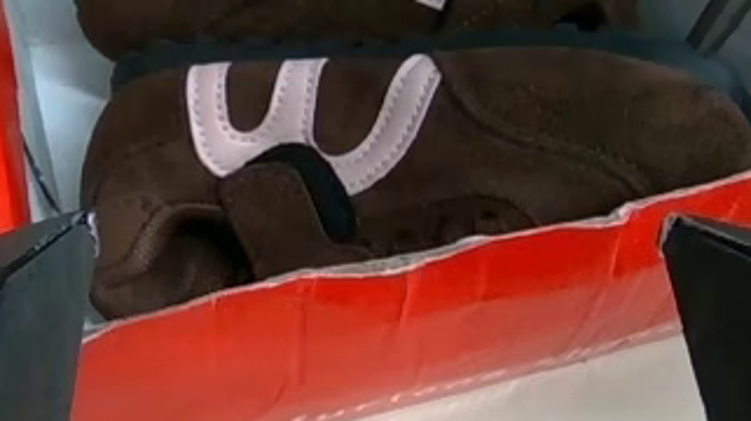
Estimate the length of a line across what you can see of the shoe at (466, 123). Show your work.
True size ~ 14.0 cm
Opposite edges: (86, 205), (690, 76)
Apparent size = sqrt((690 - 86)**2 + (205 - 76)**2) = 618 px
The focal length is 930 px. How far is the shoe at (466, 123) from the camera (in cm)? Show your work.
Depth = focal length * true size / apparent size = 930 * 14.0 / 618 = 21.1 cm
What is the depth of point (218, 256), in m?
0.219
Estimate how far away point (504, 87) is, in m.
0.204
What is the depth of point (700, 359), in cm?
9.7
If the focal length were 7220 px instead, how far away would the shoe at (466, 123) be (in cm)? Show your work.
Depth = focal length * true size / apparent size = 7220 * 14.0 / 618 = 163.6 cm
